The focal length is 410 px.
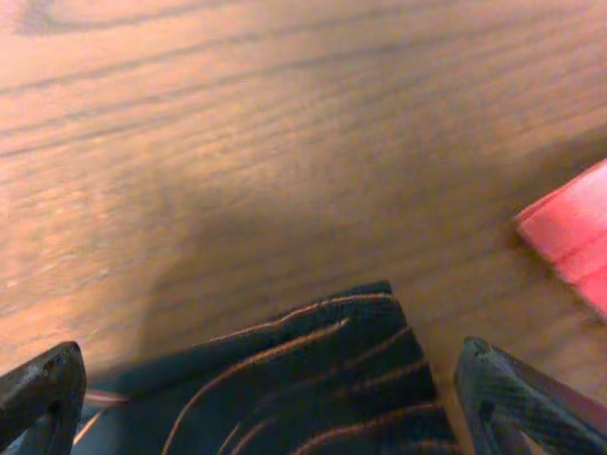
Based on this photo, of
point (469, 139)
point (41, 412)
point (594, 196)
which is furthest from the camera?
point (469, 139)

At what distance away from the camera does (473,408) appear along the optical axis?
0.290ft

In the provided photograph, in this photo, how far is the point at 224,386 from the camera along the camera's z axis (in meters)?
0.113

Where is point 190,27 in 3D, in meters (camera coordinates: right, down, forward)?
(-0.043, -0.076, 0.151)

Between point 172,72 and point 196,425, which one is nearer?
point 196,425

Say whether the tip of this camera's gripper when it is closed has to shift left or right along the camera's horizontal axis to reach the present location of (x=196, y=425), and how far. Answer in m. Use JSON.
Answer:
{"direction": "left", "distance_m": 0.021}

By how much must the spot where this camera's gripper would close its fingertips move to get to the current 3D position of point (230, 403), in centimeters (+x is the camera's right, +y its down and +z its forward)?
(-1.1, 1.4, 1.7)

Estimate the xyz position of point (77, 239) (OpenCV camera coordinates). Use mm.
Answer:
(-74, 4, 129)

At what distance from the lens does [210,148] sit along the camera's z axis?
135 mm

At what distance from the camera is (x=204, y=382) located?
0.114 m

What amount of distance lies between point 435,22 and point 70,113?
0.134 meters

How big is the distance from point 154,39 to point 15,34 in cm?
6.3

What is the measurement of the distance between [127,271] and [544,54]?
149mm

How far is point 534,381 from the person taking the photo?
7.7 centimetres

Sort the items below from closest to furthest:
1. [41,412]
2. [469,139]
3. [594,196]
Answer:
[41,412], [594,196], [469,139]

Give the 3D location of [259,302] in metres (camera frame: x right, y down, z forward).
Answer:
(-0.013, 0.022, 0.119)

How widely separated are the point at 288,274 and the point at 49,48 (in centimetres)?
13.3

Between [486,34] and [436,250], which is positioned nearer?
[436,250]

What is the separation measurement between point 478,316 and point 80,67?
16.1 centimetres

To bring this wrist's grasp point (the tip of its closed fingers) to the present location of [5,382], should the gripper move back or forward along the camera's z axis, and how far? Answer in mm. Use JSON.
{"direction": "back", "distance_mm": 25}

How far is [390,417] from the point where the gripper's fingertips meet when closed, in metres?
0.037

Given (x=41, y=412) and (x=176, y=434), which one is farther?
(x=176, y=434)

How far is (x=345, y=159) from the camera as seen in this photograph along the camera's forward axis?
0.428 ft

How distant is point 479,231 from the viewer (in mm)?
121

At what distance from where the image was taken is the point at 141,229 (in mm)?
128

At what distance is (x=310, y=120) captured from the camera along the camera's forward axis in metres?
0.135

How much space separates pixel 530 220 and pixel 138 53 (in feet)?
0.467
